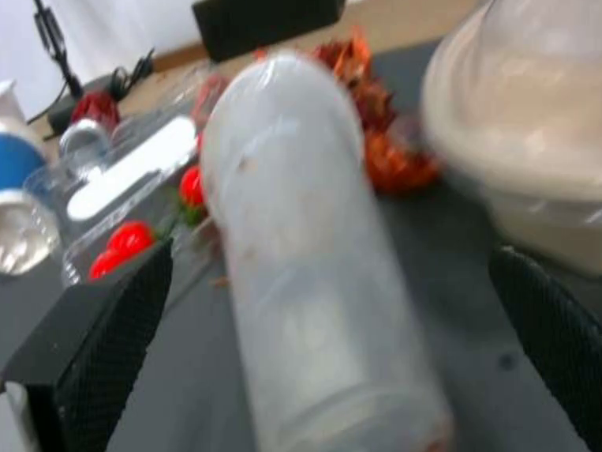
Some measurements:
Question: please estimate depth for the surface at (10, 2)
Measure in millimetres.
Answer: Approximately 869mm

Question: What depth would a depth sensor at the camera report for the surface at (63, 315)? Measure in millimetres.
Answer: Approximately 85mm

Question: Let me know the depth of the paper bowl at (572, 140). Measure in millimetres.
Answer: Approximately 129mm

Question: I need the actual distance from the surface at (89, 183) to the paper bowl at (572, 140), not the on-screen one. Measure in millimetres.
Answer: Approximately 367mm

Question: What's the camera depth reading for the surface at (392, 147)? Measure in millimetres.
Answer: Approximately 248mm

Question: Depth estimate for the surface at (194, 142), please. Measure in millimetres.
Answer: Approximately 374mm

